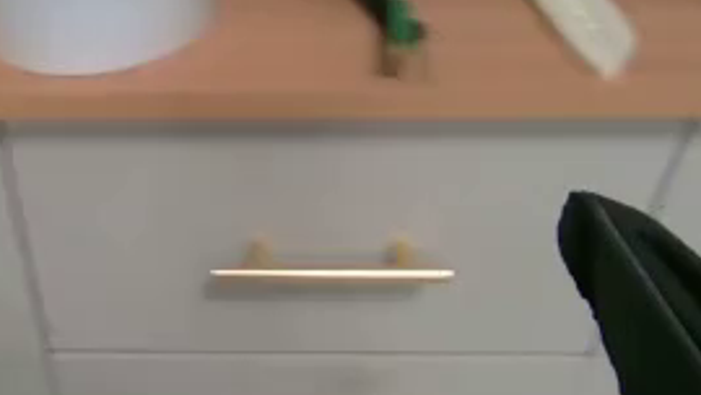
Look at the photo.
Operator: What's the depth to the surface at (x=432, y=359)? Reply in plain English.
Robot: That's 63.8cm.
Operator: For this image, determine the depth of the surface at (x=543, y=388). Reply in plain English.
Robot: I'd say 66.4cm.
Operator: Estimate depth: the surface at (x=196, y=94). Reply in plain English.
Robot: Its depth is about 45.6cm.
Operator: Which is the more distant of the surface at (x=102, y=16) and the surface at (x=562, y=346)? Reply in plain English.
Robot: Probably the surface at (x=562, y=346).
